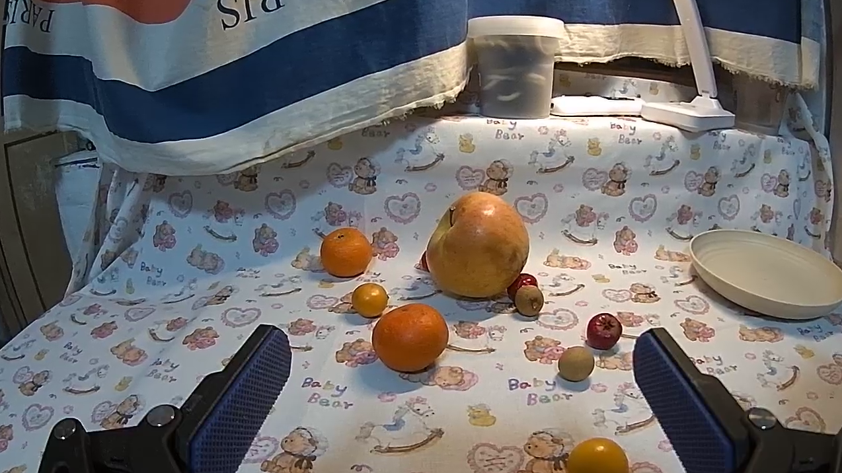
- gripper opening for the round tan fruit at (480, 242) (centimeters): 7.9
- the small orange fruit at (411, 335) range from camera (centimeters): 23.9
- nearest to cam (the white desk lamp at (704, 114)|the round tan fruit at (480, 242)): round tan fruit
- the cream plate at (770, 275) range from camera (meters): 0.345
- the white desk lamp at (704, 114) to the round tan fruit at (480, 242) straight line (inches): 12.2
